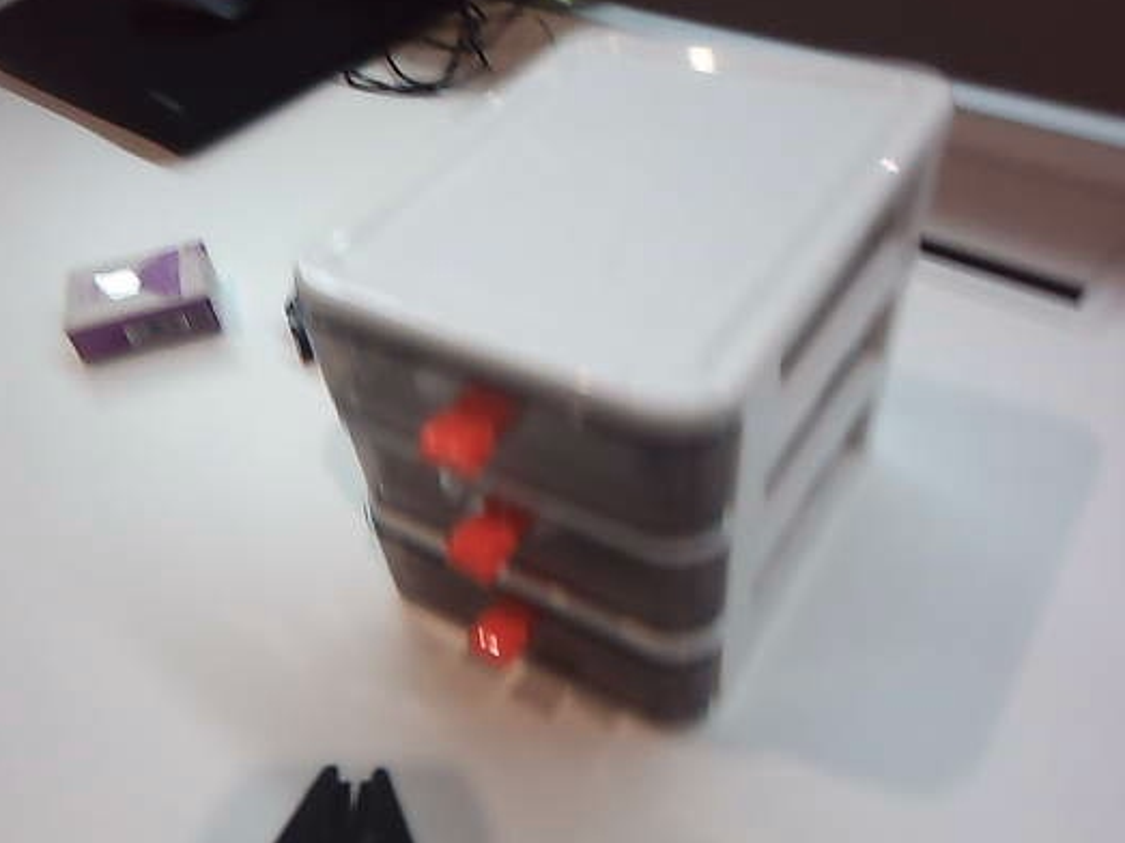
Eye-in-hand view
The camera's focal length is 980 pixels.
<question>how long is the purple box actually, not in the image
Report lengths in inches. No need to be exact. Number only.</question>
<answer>3</answer>
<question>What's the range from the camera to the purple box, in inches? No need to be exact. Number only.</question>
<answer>20</answer>
